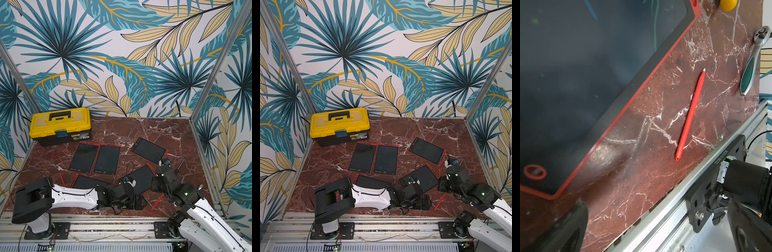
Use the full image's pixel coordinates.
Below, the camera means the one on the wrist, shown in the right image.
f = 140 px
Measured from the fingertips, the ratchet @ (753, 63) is 0.304 meters away.
